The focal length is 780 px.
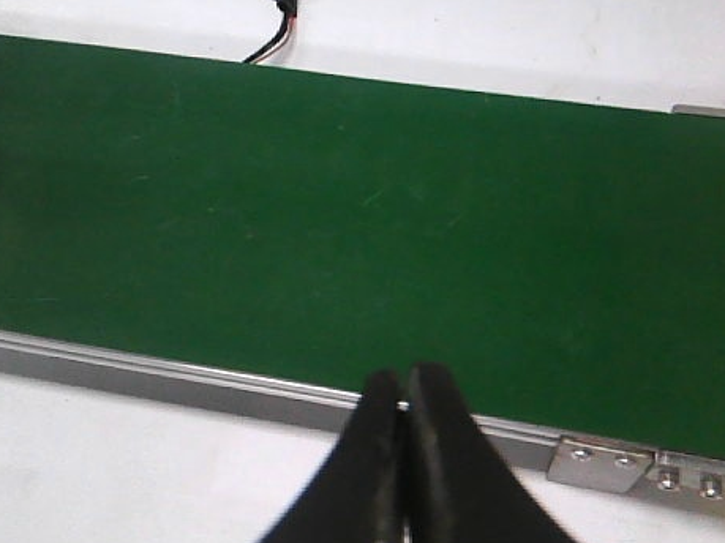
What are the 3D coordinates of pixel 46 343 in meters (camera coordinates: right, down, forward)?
(-0.125, 0.028, 0.322)

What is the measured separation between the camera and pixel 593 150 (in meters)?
0.329

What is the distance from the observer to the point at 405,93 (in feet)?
1.157

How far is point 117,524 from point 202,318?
0.110 m

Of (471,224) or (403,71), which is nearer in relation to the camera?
(471,224)

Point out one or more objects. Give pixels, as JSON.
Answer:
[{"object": "thin wire", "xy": [283, 29]}]

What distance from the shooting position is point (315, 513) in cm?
7.8

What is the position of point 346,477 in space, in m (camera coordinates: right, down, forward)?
(-0.002, 0.022, 0.084)

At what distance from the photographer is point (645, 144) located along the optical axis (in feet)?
1.075

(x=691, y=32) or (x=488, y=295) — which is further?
(x=691, y=32)

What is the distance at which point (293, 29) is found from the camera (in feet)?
1.538

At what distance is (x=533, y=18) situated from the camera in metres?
0.452

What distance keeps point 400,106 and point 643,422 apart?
0.169 meters

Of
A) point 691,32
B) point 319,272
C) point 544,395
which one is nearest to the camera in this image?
point 544,395

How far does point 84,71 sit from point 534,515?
359 mm

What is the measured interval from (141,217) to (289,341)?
90 millimetres

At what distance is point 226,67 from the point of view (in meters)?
0.370

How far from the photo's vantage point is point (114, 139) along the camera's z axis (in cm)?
36.1
